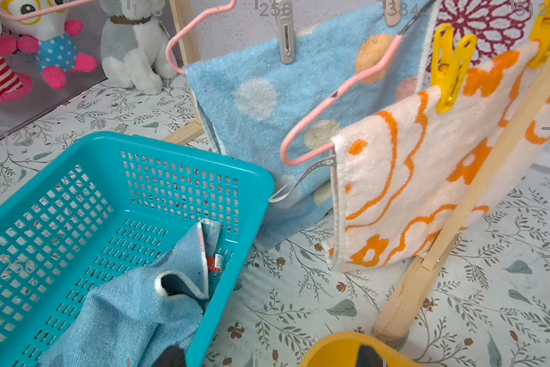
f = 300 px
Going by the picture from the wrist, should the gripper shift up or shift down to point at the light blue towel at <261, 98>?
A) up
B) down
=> A)
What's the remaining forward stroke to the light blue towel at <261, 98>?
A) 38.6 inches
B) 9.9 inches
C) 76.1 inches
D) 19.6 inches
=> B)
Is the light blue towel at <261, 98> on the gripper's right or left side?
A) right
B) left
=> B)
